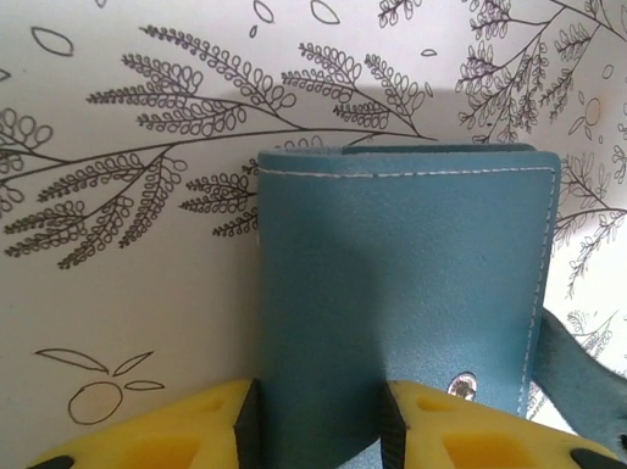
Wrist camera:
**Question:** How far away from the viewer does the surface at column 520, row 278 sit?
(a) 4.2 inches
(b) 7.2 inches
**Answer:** a

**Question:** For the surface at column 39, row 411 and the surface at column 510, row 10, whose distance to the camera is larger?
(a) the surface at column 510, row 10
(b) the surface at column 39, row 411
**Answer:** a

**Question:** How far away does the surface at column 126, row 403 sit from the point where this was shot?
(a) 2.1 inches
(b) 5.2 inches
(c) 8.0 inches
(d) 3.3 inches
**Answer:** d

